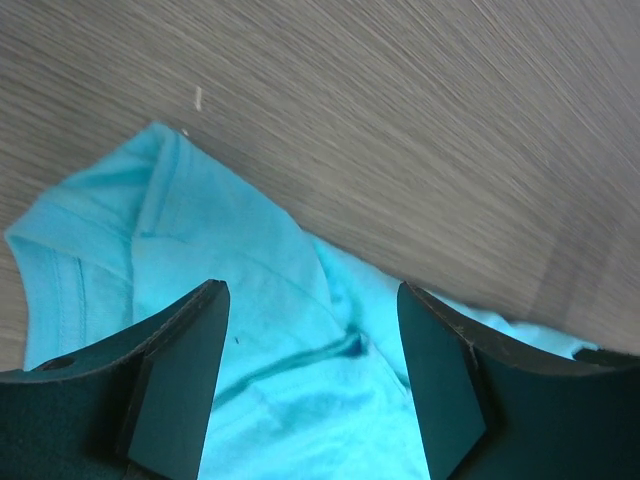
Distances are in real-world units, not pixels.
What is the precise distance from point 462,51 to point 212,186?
20.4 cm

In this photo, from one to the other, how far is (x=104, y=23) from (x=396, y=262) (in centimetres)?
20.7

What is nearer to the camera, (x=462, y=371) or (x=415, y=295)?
(x=462, y=371)

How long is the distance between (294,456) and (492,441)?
0.201m

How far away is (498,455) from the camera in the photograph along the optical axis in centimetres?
7.1

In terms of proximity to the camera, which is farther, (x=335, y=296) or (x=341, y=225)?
(x=341, y=225)

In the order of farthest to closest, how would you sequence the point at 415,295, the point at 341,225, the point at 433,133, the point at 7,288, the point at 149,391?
the point at 433,133 → the point at 341,225 → the point at 7,288 → the point at 415,295 → the point at 149,391

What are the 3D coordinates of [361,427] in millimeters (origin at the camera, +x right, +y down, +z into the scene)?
(28, 128, 270)

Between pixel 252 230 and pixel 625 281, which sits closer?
pixel 252 230

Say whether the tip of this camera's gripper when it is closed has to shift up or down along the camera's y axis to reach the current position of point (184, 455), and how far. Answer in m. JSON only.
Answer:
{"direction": "down", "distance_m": 0.037}

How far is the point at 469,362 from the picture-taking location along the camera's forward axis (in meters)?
0.080

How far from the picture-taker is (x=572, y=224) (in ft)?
1.219

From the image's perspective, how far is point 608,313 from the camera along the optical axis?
43.8 cm

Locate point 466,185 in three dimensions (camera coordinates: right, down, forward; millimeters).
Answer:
(108, -42, 291)

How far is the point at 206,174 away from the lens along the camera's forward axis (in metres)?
0.171

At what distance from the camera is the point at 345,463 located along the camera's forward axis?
26.7 centimetres

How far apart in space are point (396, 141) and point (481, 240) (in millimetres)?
116

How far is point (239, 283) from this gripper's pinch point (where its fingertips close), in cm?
5.5

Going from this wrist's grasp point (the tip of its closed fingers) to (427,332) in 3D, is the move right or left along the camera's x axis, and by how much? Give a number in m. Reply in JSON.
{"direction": "right", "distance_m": 0.033}

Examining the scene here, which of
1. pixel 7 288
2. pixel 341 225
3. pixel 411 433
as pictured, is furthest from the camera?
pixel 411 433

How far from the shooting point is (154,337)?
0.089 m

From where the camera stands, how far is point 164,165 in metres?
0.163

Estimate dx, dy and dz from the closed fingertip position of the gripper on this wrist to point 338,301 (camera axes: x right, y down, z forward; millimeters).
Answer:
(13, 15, 69)

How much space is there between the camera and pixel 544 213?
1.136ft

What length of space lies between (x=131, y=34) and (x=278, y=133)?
80 mm

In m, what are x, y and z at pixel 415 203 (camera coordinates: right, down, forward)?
(0.065, -0.026, 0.269)

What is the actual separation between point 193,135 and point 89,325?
10.1 centimetres
